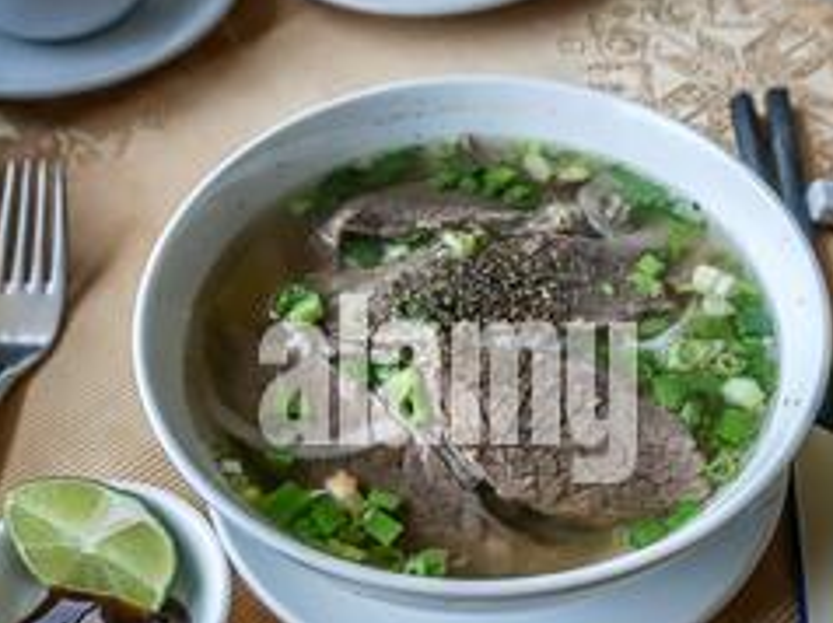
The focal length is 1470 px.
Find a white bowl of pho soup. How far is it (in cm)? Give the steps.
Location: (484, 344)
Edge pixels: (134, 344), (827, 337)
Size in pixels = sqrt((827 - 134)^2 + (344 - 337)^2) = 693 px
Real size ≈ 18.6 cm
Distance from the camera = focal length * real size / size in pixels = 1470 * 18.6 / 693 = 39.5 cm
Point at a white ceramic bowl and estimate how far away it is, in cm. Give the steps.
Location: (491, 120)
Edge pixels: (141, 288), (827, 302)
Size in pixels = sqrt((827 - 141)^2 + (302 - 288)^2) = 686 px
Real size ≈ 18.5 cm
Distance from the camera = focal length * real size / size in pixels = 1470 * 18.5 / 686 = 39.6 cm
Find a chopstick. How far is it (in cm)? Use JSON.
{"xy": [782, 176], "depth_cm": 44.7}
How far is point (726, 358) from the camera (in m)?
0.39
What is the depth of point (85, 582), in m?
0.35
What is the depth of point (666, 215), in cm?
42.1
